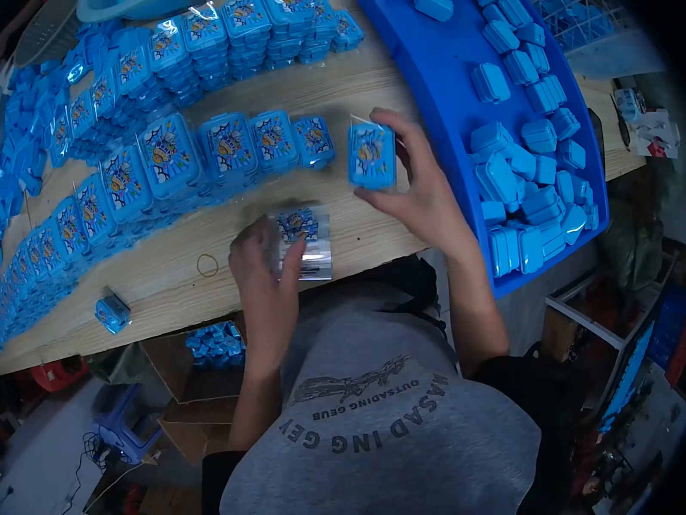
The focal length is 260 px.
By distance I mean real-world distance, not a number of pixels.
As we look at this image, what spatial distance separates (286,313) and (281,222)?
4.58 inches

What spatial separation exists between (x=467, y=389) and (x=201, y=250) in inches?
14.32

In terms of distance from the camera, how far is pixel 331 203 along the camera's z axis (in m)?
0.34

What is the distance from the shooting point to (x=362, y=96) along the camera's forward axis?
30.5 cm

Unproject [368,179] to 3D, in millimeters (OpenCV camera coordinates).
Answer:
(23, -67, 222)

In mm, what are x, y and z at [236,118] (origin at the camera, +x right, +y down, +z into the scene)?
(-84, -116, 182)

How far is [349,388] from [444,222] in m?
0.17

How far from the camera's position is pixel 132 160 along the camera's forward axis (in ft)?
0.45

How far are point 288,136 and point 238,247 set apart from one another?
0.12m

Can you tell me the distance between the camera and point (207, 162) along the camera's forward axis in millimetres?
180

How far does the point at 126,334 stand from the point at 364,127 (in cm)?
49.8

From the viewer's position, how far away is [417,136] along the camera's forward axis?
19.8 centimetres

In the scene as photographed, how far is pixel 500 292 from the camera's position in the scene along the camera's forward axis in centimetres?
30.2

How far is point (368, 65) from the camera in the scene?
302mm

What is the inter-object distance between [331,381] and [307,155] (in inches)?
9.45

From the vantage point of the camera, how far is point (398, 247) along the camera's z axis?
0.36m

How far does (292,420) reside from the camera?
0.19 meters

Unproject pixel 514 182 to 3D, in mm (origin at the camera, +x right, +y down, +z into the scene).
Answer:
(219, -96, 274)

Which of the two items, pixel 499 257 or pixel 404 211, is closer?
pixel 404 211
